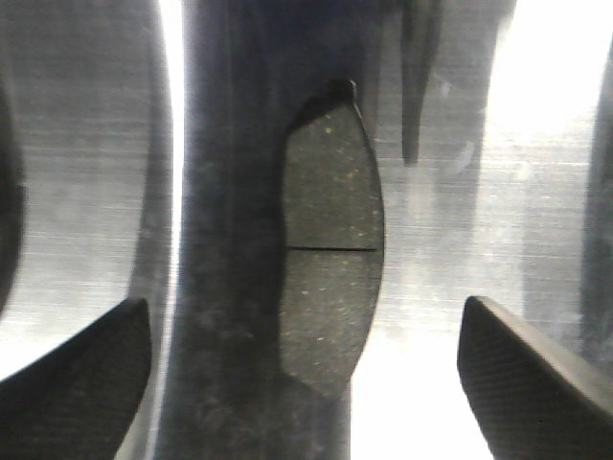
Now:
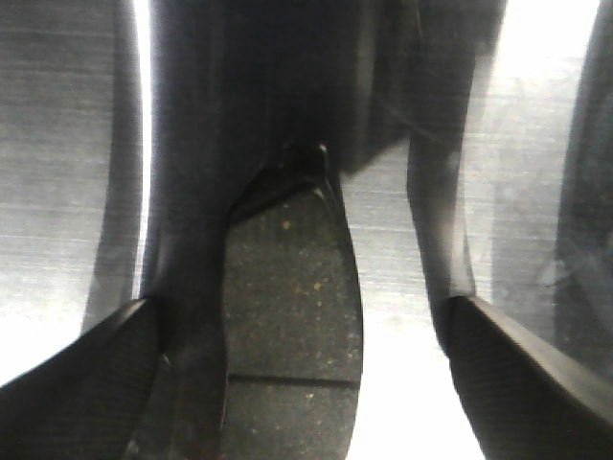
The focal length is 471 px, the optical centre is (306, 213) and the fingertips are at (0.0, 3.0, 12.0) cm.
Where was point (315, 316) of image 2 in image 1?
[349, 199]
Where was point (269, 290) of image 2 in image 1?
[316, 180]
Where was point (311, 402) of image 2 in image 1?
[347, 267]
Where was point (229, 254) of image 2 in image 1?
[288, 154]
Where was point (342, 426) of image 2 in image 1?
[370, 286]
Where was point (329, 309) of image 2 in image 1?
[359, 192]
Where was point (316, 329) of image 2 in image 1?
[350, 208]
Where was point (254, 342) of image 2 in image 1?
[305, 221]
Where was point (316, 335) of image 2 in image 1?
[349, 213]
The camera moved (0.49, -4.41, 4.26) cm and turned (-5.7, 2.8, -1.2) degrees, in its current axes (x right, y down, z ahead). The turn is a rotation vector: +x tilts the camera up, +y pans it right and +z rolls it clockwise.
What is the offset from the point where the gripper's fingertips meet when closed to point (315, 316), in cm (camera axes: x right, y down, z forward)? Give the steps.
Match in image 1: (349, 199)
Lens distortion: small
Corrected for the turn = (349, 199) rotated by (5.7, -2.8, 1.2) degrees = (327, 153)
Shift in y = 153 − 316 = -163 px
Pixels from centre = 153 − 213 = -60 px
Depth = (focal length × move down − pixels from centre × move ahead) / shift = (471 × (-4.41) − (-60) × 4.26) / (-163) = (-2077.11 − (-255.6)) / (-163) = -1821.51 / (-163) = 11.2 cm
Right of the camera = (x − centre x) × depth / focal length = (315 − 306) × 11.2 / 471 = 0.2 cm
Down from the camera = (y − centre y) × depth / focal length = (316 − 213) × 11.2 / 471 = 2.4 cm
Offset = (right, down, depth) − fingertips = (0.2, 2.4, 11.2) − (0.0, 3.0, 12.0) = (0.2, -0.6, -0.8) cm
If I closed now, would that point be between the fingertips? yes
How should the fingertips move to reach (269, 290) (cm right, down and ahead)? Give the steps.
Match in image 1: (316, 180)
Lens distortion: small
Corrected for the turn = (316, 180) rotated by (5.7, -2.8, 1.2) degrees = (294, 132)
Shift in y = 132 − 290 = -158 px
Pixels from centre = 132 − 213 = -81 px
Depth = (focal length × move down − pixels from centre × move ahead) / shift = (471 × (-4.41) − (-81) × 4.26) / (-158) = (-2077.11 − (-345.06)) / (-158) = -1732.05 / (-158) = 11.0 cm
Right of the camera = (x − centre x) × depth / focal length = (269 − 306) × 11.0 / 471 = -0.9 cm
Down from the camera = (y − centre y) × depth / focal length = (290 − 213) × 11.0 / 471 = 1.8 cm
Offset = (right, down, depth) − fingertips = (-0.9, 1.8, 11.0) − (0.0, 3.0, 12.0) = (-0.9, -1.2, -1.0) cm
If I closed now, would that point be between the fingertips? maybe
